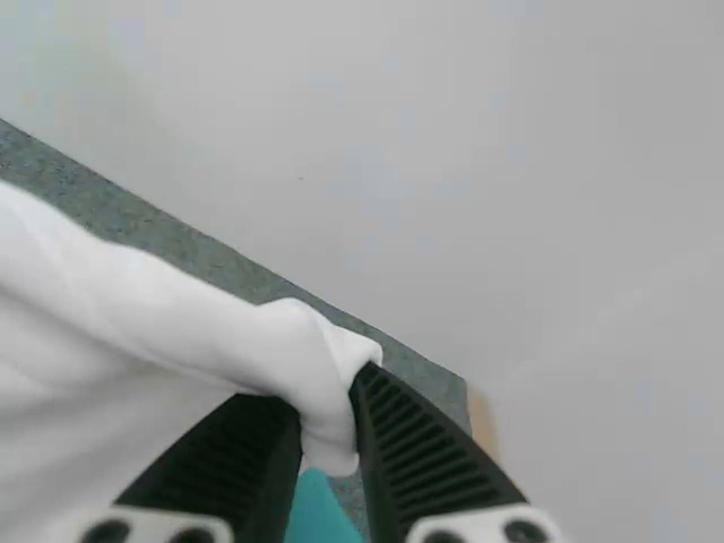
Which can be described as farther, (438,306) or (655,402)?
(438,306)

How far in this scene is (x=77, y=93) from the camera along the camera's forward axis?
493 millimetres

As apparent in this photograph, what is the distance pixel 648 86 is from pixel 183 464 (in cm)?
53.3

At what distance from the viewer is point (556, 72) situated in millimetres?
474

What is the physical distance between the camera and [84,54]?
46.9cm

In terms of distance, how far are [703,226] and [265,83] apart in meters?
0.512

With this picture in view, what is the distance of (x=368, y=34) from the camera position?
45.5cm

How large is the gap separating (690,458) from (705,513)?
2.10 inches

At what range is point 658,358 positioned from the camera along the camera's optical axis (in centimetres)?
60.1

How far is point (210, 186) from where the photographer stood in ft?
1.839

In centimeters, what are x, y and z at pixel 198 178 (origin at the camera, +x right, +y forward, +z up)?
(-18.9, 55.4, 10.2)

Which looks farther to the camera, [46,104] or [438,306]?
[438,306]

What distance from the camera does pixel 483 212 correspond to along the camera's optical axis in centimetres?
58.1

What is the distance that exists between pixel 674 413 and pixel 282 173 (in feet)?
1.654

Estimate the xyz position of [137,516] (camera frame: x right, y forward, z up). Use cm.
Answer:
(-3.4, 7.3, -3.5)

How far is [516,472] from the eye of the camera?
69.0 cm

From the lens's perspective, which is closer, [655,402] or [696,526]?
[696,526]

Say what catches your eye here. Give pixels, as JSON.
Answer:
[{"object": "teal cloth", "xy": [311, 509]}]
